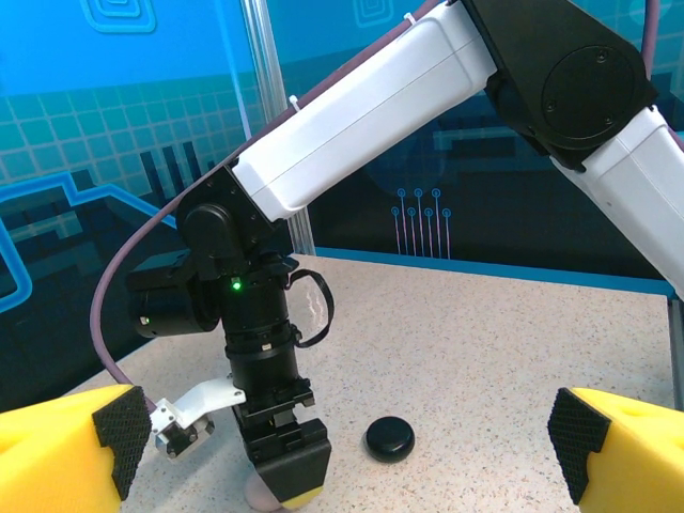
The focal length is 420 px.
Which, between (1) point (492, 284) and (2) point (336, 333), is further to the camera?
(1) point (492, 284)

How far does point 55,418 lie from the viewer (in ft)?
0.237

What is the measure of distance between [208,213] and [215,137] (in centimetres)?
58.5

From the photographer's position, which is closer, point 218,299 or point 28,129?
point 218,299

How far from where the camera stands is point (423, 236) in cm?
84.5

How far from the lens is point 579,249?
68.7 cm

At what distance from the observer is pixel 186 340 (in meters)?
0.684

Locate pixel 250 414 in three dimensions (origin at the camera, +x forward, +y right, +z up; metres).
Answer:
(0.315, -0.069, -0.120)

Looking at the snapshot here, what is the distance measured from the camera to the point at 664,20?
1.732 ft

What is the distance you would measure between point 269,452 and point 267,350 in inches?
3.02

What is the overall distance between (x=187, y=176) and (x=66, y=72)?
0.780ft

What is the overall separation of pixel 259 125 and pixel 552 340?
0.694 m

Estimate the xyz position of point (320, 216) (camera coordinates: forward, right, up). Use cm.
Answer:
(97.9, -5.1, 9.3)

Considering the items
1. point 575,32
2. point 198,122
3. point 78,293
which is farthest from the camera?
point 198,122

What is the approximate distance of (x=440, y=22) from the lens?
0.795ft

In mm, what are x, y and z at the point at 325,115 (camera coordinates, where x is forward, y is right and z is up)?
(274, -11, 92)

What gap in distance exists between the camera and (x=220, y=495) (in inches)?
15.69

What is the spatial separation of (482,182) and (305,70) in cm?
42.1

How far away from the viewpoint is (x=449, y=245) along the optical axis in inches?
32.29

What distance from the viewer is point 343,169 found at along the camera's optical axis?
28.6 centimetres

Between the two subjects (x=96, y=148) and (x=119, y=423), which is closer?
(x=119, y=423)

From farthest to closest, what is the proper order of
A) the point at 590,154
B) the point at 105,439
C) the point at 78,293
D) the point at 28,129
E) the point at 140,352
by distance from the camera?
the point at 140,352 > the point at 78,293 > the point at 28,129 > the point at 590,154 > the point at 105,439

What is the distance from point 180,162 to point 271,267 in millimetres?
511
